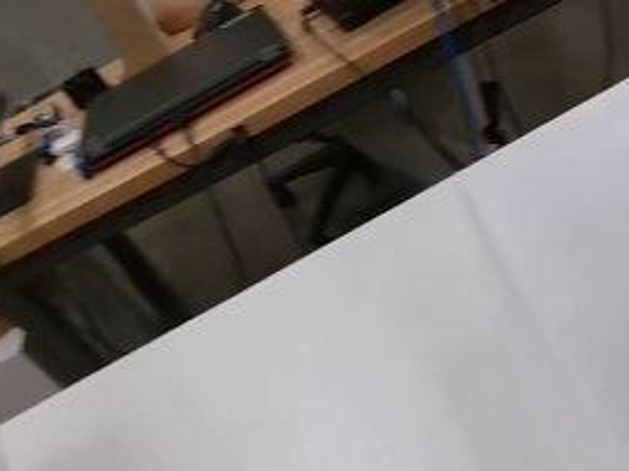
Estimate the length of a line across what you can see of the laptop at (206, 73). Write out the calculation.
Real span ~ 33.3 cm
Endpoints: (79, 146), (279, 33)
Span in pixels = sqrt((279 - 79)**2 + (146 - 33)**2) = 230 px
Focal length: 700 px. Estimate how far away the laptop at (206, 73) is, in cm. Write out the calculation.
Depth = focal length * real span / span in pixels = 700 * 33.3 / 230 = 101.3 cm
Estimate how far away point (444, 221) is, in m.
0.510
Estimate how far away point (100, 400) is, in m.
0.542
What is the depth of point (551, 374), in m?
0.386
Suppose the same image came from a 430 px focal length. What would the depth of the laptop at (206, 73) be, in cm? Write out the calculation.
Depth = focal length * real span / span in pixels = 430 * 33.3 / 230 = 62.3 cm
